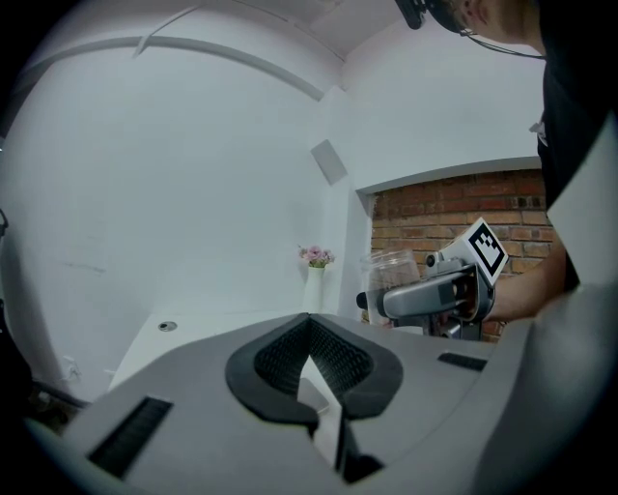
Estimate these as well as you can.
From the camera, how far is the spot at pixel 288,154 (centimeters)? Format: JSON

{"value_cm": 66.3}

Which is nearer to us in this shot, the spot at pixel 416,311 or the spot at pixel 248,226? Format: JSON

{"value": "spot at pixel 416,311"}

What depth does the camera see the spot at pixel 405,126 at (centimeters)? Format: JSON

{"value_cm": 48.7}

Give me the range from the camera to the spot at pixel 355,276. Measure in centimeters. Format: JSON

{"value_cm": 74.9}

Range to the spot at pixel 217,272 (centimeters)? Format: JSON

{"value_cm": 51.2}

how far between the spot at pixel 355,276 and the spot at pixel 288,154
Measure in centimeters. Format: JSON

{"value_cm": 72.5}

